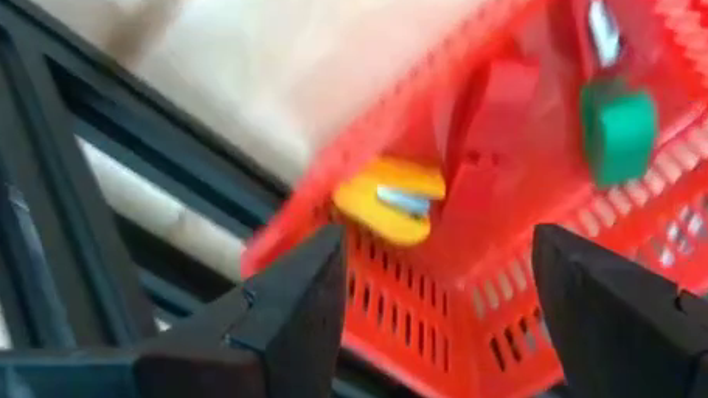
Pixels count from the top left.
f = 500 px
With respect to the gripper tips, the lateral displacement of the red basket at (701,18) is 0.081m right.
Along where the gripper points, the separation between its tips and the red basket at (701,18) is 0.058m.
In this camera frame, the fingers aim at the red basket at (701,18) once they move up.
